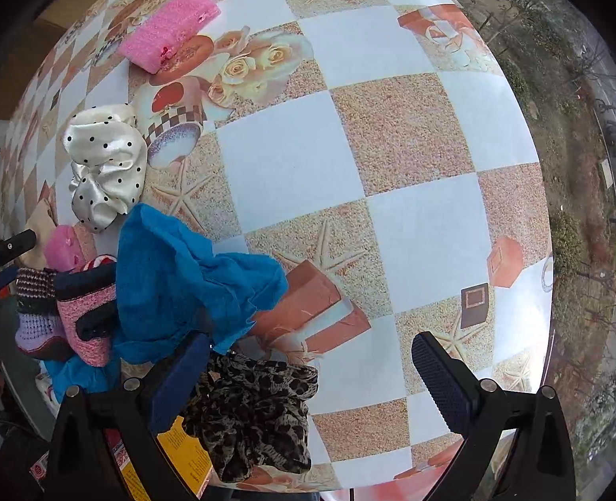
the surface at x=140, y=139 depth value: 10.1 cm
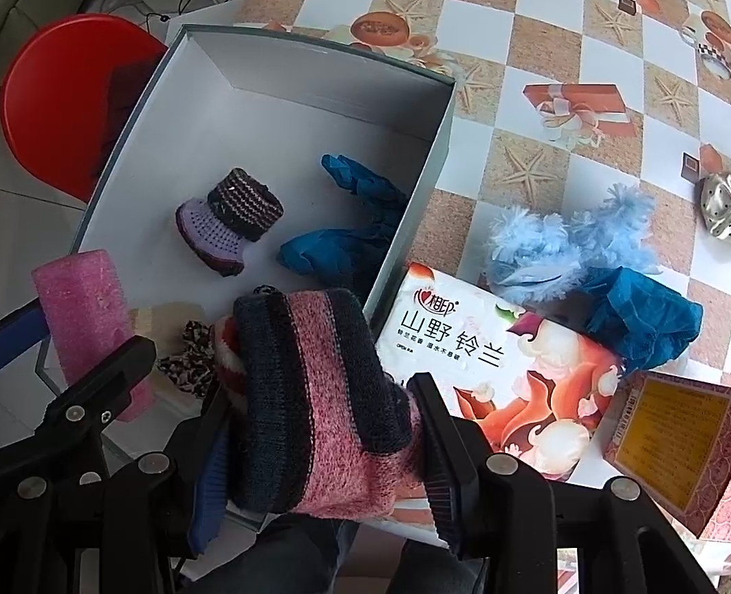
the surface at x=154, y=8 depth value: 94.0 cm
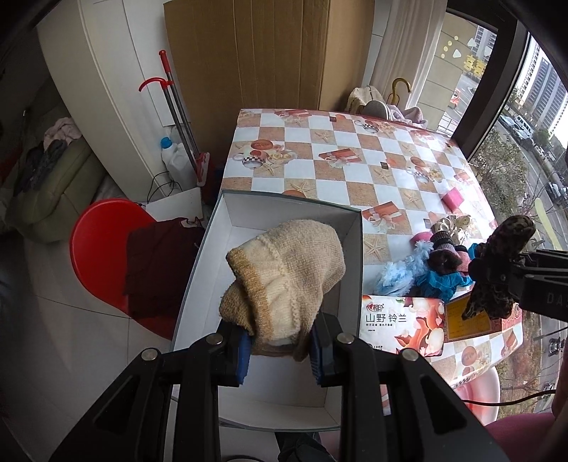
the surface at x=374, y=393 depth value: 4.9 cm
